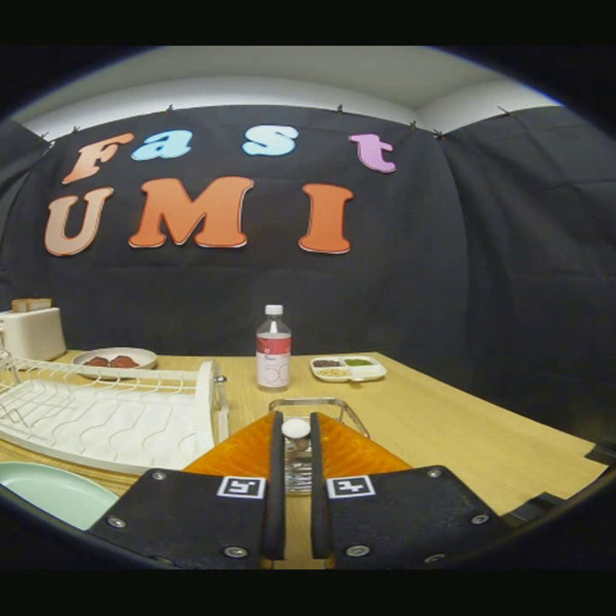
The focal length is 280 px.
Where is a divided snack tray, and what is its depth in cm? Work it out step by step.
Pixel: (347, 368)
Edge pixels: (310, 369), (386, 369)
Size in the image = 386 - 310 = 76 px
Real size: about 16.7 cm
Depth = focal length * real size / size in the image = 280 * 16.7 / 76 = 61.5 cm
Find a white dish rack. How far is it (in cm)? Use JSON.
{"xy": [92, 415], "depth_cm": 30.3}
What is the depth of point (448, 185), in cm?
77.9
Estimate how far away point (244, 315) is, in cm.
75.9
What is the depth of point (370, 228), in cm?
77.1
